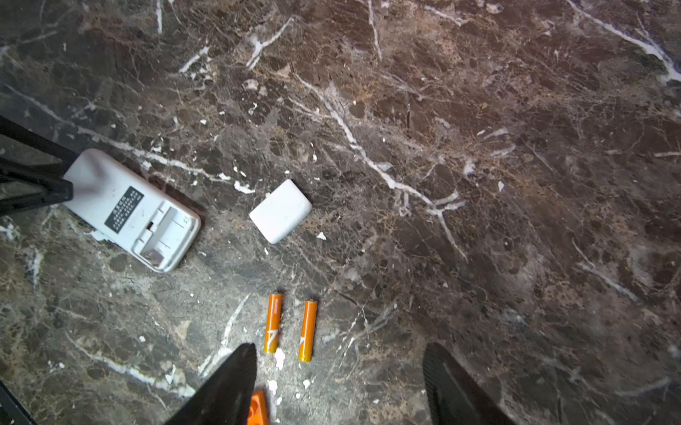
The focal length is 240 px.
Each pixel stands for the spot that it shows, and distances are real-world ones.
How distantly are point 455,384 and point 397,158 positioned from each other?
183 mm

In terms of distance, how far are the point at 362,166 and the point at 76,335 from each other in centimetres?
29.0

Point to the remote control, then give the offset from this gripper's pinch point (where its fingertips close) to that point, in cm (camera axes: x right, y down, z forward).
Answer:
(135,216), offset (-17.4, -5.4, 11.2)

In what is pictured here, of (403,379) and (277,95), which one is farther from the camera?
(277,95)

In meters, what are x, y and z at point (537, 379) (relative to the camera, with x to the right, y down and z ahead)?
(0.155, 0.115, 0.184)

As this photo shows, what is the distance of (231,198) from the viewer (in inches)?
8.78

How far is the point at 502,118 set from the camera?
22.2 cm

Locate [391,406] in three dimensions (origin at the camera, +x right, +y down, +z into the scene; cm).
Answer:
(4.2, 13.6, 18.6)

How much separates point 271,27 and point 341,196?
0.626ft

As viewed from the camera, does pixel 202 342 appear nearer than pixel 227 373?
No

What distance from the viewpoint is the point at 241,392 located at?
0.08 metres

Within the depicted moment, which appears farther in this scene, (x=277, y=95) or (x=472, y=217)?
(x=277, y=95)

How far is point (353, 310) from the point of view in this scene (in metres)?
0.20

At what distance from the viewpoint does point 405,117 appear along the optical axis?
8.94 inches

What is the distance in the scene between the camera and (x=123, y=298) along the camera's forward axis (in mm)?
212

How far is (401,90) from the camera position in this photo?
0.23m

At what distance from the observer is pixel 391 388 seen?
0.617 ft

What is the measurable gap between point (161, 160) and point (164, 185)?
0.03m
